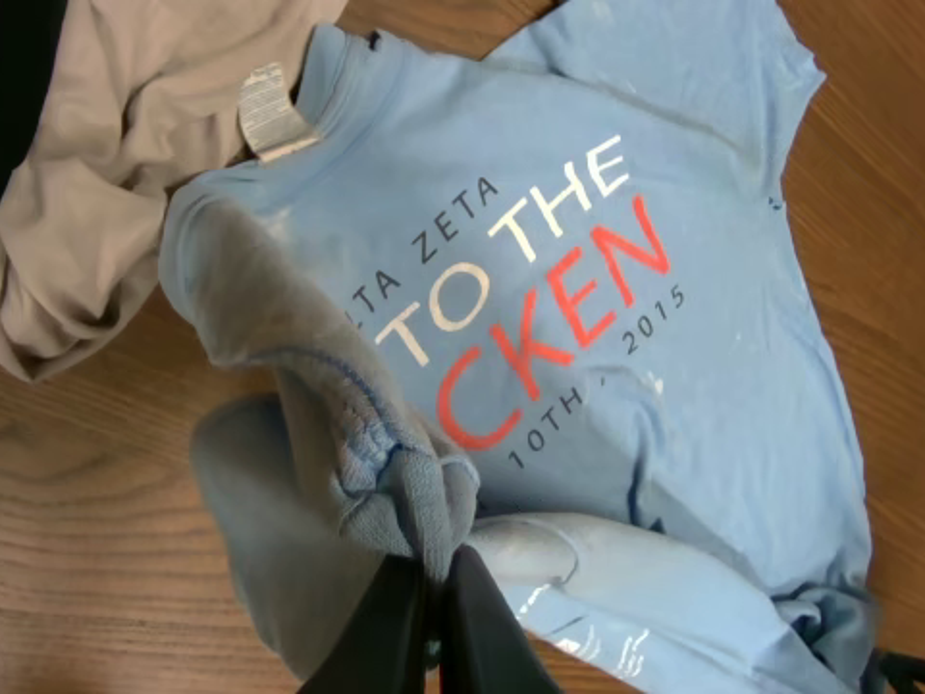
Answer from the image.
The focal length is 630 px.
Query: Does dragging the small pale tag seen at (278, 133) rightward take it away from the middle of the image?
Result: no
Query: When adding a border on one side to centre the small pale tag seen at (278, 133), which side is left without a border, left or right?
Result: right
